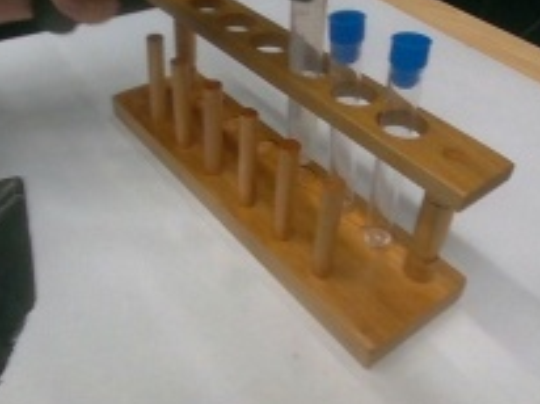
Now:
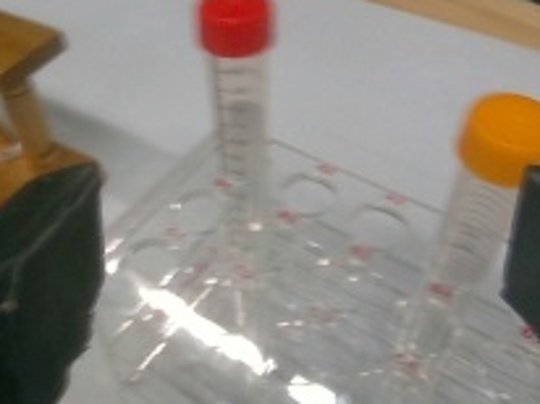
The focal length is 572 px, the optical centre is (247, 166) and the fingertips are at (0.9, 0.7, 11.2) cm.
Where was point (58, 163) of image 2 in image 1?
[435, 274]
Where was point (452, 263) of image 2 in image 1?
out of view
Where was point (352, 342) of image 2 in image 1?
out of view
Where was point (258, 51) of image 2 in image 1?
out of view
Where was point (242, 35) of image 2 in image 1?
out of view
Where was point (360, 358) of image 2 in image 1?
out of view
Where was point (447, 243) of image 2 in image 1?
out of view
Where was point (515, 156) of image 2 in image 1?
out of view
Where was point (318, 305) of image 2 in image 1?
out of view
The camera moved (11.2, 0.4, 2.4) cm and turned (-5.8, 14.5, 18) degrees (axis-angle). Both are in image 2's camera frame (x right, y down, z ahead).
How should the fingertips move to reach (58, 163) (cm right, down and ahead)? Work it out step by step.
Same point in image 1: (435, 274)
Lens distortion: small
With the camera's turn undone = (435, 274) rotated by (5.8, -14.5, -18) degrees = (299, 174)
Disparity in x = 299 - 58 = 241 px
Pixels from centre = 299 - 247 = 52 px
Depth = (focal length × move right - pixels from centre × move ahead) / disparity = (572 × 11.2 - 52 × 2.4) / 241 = (6406.4 - 124.8) / 241 = 6281.6 / 241 = 26.1 cm
Right of the camera = (x - centre x) × depth / focal length = (58 - 247) × 26.1 / 572 = -8.6 cm
Down from the camera = (y - centre y) × depth / focal length = (163 - 166) × 26.1 / 572 = -0.1 cm
From the fingertips = (right, down, depth) - fingertips = (-8.6, -0.1, 26.1) - (0.9, 0.7, 11.2) = (-9.5, -0.8, 14.9) cm
Between the fingers? no
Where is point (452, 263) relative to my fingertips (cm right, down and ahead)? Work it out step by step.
Same point in image 1: out of view, so can't triangulate
Depth by eye ≈ 15.2 cm
Right of the camera = (x - centre x) × depth / focal length = (452 - 247) × 15.2 / 572 = 5.4 cm
Down from the camera = (y - centre y) × depth / focal length = (263 - 166) × 15.2 / 572 = 2.6 cm
From the fingertips = (right, down, depth) - fingertips = (5.4, 2.6, 15.2) - (0.9, 0.7, 11.2) = (4.5, 1.9, 4.0) cm
Between the fingers? no
